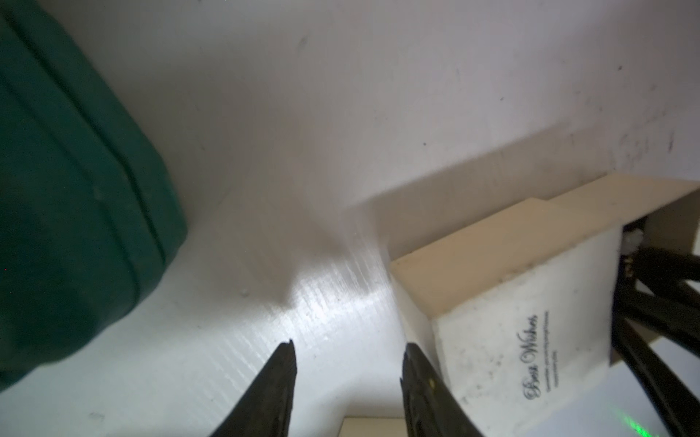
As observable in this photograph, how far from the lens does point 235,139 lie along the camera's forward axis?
84mm

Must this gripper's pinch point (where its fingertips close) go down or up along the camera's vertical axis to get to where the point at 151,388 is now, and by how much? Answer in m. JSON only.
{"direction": "down", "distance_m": 0.019}

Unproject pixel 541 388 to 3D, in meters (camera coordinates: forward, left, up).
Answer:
(0.102, -0.081, -0.068)

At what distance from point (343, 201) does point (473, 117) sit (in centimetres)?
6.0

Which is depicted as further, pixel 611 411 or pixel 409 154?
pixel 611 411

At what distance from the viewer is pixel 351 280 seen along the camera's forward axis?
0.362 feet

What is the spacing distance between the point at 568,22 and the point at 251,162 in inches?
5.10

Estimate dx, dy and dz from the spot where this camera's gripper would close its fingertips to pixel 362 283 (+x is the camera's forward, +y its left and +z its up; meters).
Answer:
(0.017, -0.006, 0.022)

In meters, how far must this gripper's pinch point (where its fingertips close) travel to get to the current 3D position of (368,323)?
0.026

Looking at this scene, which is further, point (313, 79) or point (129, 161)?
point (313, 79)

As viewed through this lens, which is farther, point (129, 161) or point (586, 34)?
point (586, 34)

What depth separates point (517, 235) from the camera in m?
0.095

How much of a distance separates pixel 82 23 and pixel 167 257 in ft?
0.215

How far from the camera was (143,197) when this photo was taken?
0.211ft

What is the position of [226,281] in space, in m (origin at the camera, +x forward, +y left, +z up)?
(0.099, 0.049, -0.025)

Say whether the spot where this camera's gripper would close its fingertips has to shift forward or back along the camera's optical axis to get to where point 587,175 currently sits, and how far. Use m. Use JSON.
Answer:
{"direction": "forward", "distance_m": 0.022}

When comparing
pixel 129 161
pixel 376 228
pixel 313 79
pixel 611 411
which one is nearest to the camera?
pixel 129 161

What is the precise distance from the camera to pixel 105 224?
5.3 cm

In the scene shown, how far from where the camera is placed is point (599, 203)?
100mm

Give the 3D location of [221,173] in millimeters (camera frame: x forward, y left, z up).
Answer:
(86, 45, 14)

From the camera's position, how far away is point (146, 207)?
0.213ft

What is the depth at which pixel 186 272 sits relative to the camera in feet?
0.312

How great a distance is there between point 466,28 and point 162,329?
15.8 centimetres

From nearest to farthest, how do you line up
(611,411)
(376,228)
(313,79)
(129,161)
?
(129,161)
(313,79)
(376,228)
(611,411)

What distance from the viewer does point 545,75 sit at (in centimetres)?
9.7

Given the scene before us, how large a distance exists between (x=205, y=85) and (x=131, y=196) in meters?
0.039

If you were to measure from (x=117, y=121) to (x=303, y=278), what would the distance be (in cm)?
7.6
